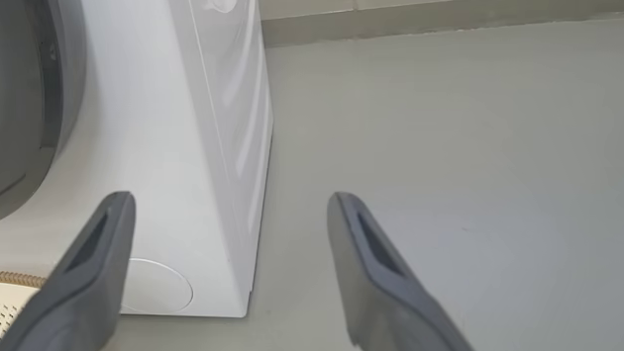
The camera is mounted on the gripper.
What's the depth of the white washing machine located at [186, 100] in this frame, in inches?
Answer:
14.2
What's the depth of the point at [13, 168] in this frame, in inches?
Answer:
13.7
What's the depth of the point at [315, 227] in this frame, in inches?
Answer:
26.7
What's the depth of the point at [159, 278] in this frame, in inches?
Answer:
19.8
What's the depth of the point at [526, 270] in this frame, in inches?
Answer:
24.3
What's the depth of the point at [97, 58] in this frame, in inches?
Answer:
13.2
